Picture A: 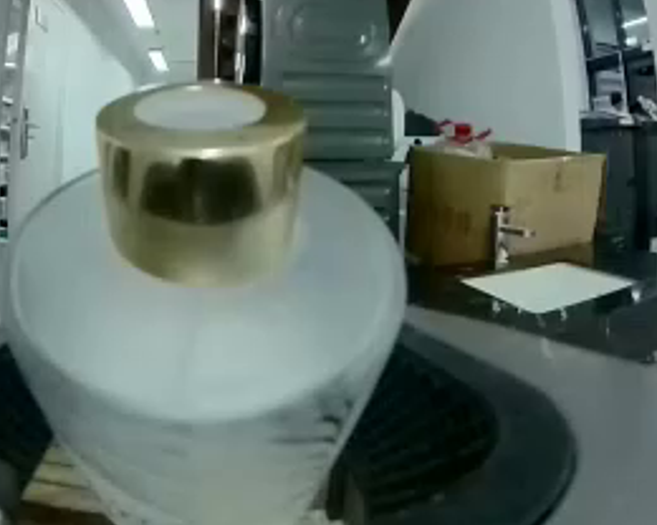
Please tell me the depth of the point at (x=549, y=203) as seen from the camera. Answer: I'd say 1.28 m.
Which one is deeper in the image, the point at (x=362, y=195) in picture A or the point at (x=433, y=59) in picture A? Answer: The point at (x=433, y=59) in picture A is more distant.
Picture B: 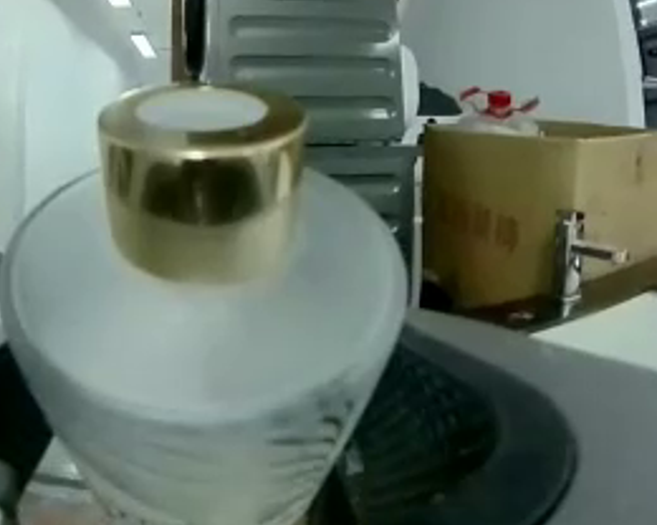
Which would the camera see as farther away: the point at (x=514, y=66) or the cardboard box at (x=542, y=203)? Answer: The point at (x=514, y=66) is further.
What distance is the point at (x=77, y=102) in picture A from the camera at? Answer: It's roughly 2.73 m from the lens.
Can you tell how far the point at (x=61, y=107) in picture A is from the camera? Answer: Somewhere near 2.37 m.
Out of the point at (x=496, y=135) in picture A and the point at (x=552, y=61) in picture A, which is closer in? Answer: The closer one is the point at (x=552, y=61) in picture A.
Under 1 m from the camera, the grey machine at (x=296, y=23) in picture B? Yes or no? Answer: Yes.
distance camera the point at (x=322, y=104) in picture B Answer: Looks like 0.80 m.
